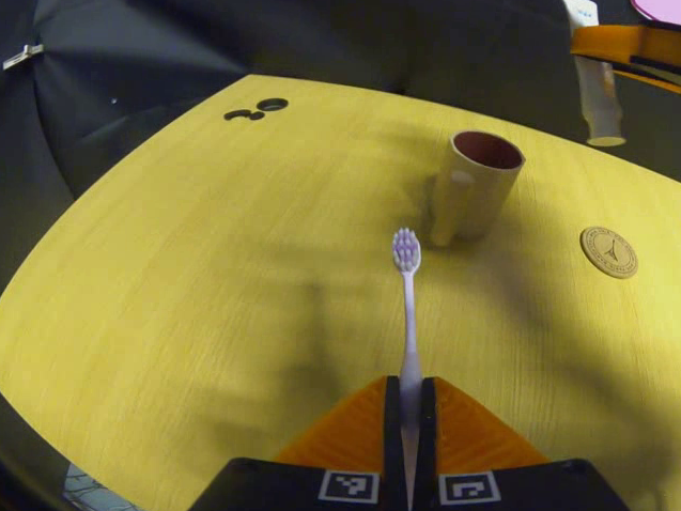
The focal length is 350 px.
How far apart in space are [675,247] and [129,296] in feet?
2.335

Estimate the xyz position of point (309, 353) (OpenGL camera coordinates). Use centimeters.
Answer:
(-2.7, -8.7, -26.1)

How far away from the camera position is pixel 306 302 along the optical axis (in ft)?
0.958

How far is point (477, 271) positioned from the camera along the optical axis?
0.315 metres

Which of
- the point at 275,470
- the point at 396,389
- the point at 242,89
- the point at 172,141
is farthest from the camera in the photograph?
the point at 242,89

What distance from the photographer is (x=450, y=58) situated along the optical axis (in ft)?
1.457

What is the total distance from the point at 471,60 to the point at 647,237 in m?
0.423

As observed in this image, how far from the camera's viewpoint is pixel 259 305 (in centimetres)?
28.8

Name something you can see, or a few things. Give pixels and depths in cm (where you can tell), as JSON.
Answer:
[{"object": "toothbrush", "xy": [406, 311]}, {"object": "coaster", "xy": [609, 251], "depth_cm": 33.1}, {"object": "cup", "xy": [477, 185], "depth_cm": 28.8}, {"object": "wooden desktop", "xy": [181, 290], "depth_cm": 29.2}]

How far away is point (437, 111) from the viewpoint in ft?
1.768

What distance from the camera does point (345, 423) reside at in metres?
0.104

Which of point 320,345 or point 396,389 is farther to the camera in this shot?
point 320,345

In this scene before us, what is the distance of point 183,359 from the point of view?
0.820 ft

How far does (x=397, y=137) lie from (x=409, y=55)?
0.176m

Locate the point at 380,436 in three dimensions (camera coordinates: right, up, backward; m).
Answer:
(0.009, -0.065, -0.094)

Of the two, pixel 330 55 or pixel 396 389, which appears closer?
pixel 396 389

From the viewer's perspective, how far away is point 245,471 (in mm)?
69

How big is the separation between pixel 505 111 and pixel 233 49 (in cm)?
52.4
